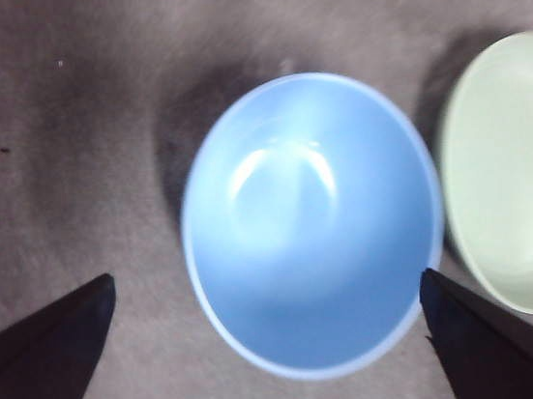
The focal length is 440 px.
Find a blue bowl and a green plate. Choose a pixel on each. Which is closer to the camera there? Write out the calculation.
Blue bowl: pixel (312, 221), depth ≈ 25.9 cm
Green plate: pixel (506, 134), depth ≈ 32.8 cm
Comparison: 25.9 < 32.8
Closer: blue bowl
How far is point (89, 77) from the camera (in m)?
0.213
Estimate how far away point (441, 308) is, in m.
0.107
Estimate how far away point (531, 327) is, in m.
0.088
